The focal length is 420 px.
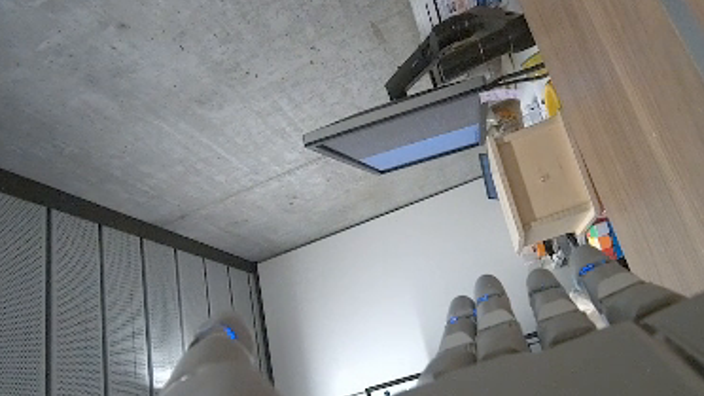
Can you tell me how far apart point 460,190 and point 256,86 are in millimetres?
1422

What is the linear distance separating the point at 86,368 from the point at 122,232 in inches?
22.65

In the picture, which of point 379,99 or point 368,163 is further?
point 379,99

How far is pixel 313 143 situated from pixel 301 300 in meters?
1.867

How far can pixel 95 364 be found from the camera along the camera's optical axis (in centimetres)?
155.8

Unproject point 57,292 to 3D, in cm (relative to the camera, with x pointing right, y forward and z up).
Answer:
(-103.4, 154.6, -31.7)

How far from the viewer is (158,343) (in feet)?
6.051

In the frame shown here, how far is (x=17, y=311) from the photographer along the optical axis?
4.593ft

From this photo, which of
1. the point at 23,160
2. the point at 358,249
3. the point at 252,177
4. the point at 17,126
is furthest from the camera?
the point at 358,249

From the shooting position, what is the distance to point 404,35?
1.373 meters

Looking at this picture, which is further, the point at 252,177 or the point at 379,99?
the point at 252,177

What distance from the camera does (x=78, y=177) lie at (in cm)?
166.3

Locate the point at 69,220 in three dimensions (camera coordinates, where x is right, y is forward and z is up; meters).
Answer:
(-1.074, 1.699, -0.092)

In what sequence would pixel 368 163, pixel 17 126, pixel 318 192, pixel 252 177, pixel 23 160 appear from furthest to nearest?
pixel 318 192
pixel 252 177
pixel 23 160
pixel 17 126
pixel 368 163

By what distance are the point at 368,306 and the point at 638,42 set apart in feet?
7.341

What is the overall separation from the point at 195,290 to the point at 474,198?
1589 millimetres

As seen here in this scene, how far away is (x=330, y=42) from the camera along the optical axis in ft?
4.408

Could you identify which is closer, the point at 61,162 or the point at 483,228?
the point at 61,162

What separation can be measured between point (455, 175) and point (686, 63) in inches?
83.02

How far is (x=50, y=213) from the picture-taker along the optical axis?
1639mm

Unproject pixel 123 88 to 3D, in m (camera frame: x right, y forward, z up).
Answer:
(-0.665, 1.340, 0.287)

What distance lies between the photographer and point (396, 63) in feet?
4.808

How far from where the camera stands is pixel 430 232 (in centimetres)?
243.2
